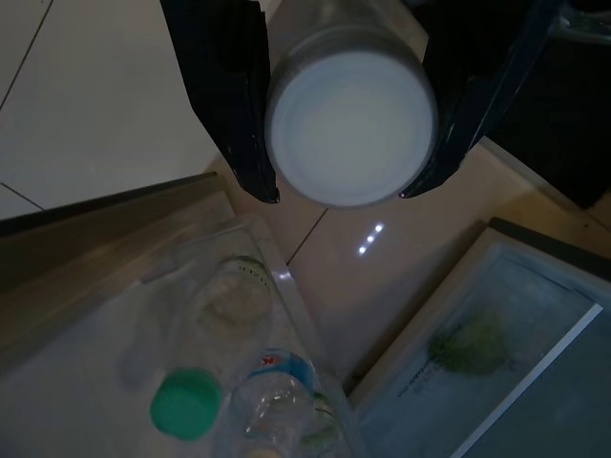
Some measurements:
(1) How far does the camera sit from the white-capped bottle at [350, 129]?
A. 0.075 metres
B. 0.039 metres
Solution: A
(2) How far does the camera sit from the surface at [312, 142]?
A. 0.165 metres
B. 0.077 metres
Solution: B
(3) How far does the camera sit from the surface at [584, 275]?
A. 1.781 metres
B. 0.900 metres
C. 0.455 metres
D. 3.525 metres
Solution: C
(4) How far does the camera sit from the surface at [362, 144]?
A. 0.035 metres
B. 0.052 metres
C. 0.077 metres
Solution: C
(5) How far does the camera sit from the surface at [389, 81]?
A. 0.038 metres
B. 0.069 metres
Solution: B
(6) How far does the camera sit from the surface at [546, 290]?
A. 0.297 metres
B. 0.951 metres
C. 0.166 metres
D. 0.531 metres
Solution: D
